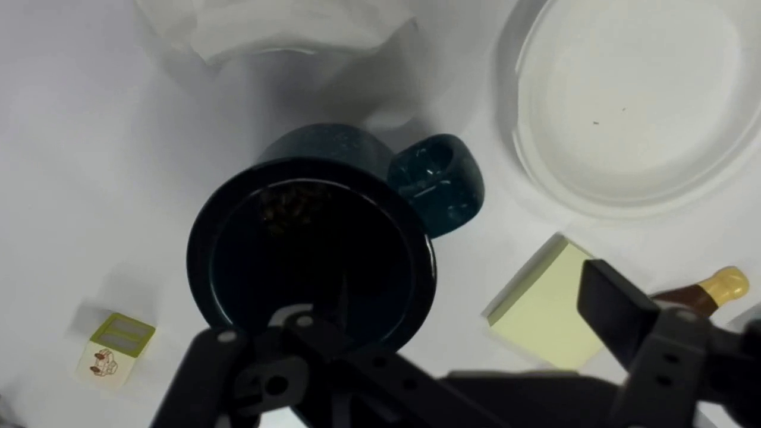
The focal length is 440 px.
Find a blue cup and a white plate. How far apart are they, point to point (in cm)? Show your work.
Blue cup: pixel (376, 200), depth ≈ 15.9 cm
White plate: pixel (640, 67), depth ≈ 23.5 cm
Difference in the image plane ≈ 15.9 cm
Depth difference = 23.5 − 15.9 = 7.6 cm
Straight-line distance = √(difference in the image plane² + depth difference²) = √(15.9² + 7.6²) = 17.6 cm
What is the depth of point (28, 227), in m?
0.263
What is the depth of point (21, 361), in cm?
30.5
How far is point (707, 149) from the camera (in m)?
0.254
